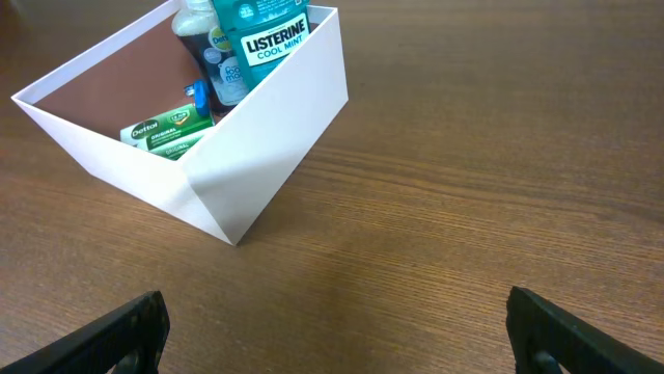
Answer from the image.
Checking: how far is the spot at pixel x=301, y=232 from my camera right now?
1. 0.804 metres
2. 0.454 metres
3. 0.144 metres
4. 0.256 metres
4.

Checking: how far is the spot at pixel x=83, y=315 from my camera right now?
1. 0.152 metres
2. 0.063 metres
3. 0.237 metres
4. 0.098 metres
3.

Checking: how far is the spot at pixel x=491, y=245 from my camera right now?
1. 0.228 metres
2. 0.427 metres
1.

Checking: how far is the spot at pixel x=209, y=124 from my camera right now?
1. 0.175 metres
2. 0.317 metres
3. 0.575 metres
2.

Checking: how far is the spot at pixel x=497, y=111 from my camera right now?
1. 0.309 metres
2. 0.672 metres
1.

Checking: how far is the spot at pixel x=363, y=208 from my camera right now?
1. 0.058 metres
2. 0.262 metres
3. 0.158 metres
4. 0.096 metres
2.

